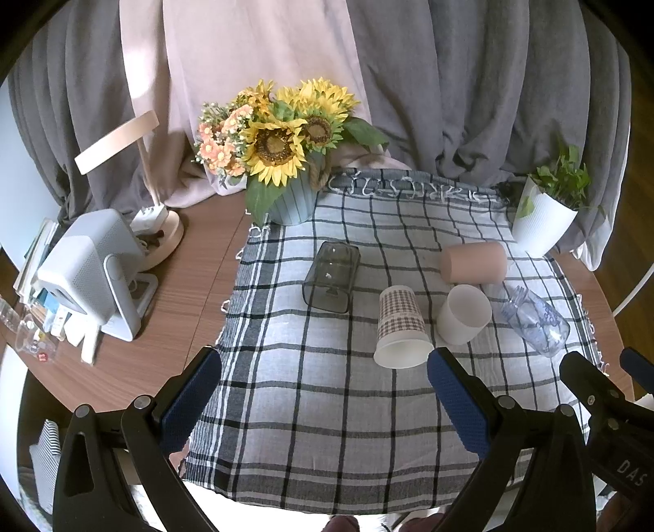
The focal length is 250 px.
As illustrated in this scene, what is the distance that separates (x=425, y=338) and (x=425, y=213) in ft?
1.101

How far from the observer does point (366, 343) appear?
32.6 centimetres

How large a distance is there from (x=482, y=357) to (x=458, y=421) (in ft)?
0.962

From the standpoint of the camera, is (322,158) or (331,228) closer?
(322,158)

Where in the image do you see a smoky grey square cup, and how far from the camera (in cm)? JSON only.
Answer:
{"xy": [332, 276], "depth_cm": 39.9}

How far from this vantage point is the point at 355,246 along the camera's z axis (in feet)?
1.455

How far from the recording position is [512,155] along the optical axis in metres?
0.455

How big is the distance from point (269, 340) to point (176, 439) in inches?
10.73

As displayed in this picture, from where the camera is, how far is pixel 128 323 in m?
0.301

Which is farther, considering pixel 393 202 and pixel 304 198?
pixel 393 202

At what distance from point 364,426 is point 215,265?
361 mm

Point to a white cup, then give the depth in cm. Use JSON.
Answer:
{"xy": [464, 313], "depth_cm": 27.8}

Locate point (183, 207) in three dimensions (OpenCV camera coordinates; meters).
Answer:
(-0.366, -0.182, 0.567)

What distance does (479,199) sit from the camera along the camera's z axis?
0.524 m

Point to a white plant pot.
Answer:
[544, 221]

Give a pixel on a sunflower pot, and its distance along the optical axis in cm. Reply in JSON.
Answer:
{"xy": [286, 164], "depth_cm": 30.4}

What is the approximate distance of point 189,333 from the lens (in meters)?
0.343

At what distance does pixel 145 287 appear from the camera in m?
0.391

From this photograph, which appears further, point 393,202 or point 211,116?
point 393,202

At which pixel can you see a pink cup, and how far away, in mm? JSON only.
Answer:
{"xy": [474, 262], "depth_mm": 343}

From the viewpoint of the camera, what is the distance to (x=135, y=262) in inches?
12.86

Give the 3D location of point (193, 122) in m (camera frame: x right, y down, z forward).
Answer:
(-0.278, -0.331, 0.408)

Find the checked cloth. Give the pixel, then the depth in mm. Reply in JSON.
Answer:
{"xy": [319, 409], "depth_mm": 272}
